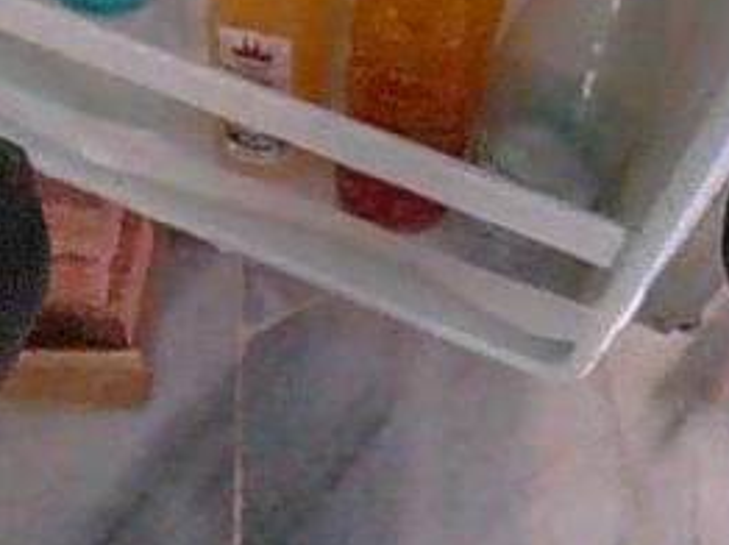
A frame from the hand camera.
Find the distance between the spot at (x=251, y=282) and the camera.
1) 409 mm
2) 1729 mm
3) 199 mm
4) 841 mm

4) 841 mm

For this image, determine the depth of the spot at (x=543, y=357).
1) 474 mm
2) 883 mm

1) 474 mm

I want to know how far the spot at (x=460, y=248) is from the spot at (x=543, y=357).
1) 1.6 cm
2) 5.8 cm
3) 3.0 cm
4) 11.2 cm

2) 5.8 cm

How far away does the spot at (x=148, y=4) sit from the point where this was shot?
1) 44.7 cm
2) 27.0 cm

1) 44.7 cm

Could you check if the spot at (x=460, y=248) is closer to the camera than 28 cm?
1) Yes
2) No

2) No

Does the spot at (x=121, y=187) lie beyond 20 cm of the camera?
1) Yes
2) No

1) Yes

